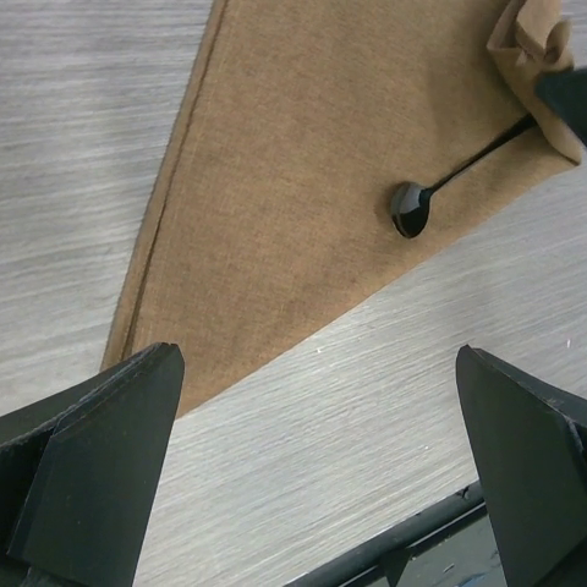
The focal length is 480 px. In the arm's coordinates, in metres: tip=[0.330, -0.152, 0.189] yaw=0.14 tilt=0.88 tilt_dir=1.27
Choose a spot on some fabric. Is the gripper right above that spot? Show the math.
Fabric: at (323, 103)
Spot straight below the gripper: (193, 299)
Gap right in the picture ~ 0.089 m
Gap up in the picture ~ 0.130 m
Picture right, in the arm's axes = (cos(yaw), sin(yaw)) = (cos(0.14), sin(0.14)) = (0.990, 0.140)
Picture up, in the arm's axes = (-sin(yaw), cos(yaw)) = (-0.140, 0.990)
Move = gap right * picture right + gap up * picture up = 0.089 * (0.990, 0.140) + 0.130 * (-0.140, 0.990) = (0.070, 0.141) m
Target = tip + move = (0.330, -0.152) + (0.070, 0.141) = (0.400, -0.011) m
Length of the move = sqrt(0.070**2 + 0.141**2) = 0.157 m
Lined up (within 0.02 m)? 0.157 >= 0.02, so no
